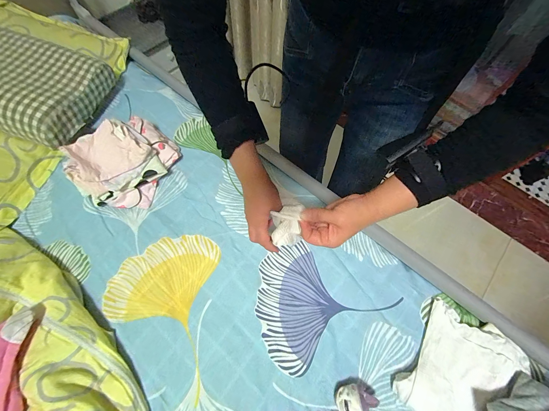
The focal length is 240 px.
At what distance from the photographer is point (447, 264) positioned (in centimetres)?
113.5

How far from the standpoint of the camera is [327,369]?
1.590ft

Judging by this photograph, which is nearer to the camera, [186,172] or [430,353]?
[430,353]

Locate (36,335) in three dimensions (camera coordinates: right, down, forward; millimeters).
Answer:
(-437, 238, 443)

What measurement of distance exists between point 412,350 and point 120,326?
60.3 centimetres

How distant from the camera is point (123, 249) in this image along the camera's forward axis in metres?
0.580

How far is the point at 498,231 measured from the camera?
3.603 feet

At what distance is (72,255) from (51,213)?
143mm

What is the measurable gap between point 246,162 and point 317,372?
436 millimetres

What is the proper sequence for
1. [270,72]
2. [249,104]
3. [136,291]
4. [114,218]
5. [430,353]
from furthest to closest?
1. [270,72]
2. [114,218]
3. [136,291]
4. [430,353]
5. [249,104]

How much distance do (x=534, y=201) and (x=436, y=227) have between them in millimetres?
458

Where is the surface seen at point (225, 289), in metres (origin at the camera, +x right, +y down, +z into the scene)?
(-0.111, 0.189, 0.544)

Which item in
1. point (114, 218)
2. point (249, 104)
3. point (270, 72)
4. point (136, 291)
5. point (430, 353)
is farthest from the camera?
point (270, 72)

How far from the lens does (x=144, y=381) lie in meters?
0.476

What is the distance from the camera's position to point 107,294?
542 mm

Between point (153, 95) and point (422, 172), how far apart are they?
2.566ft

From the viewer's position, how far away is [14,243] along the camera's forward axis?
53.4 cm

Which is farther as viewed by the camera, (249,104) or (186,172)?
(186,172)

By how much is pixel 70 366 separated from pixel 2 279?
22.7 centimetres

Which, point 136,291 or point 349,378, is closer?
point 349,378

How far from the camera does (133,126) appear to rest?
2.085 feet

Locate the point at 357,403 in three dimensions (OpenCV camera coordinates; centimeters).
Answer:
(14.7, 35.0, 42.7)

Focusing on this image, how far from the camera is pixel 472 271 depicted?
3.511 ft
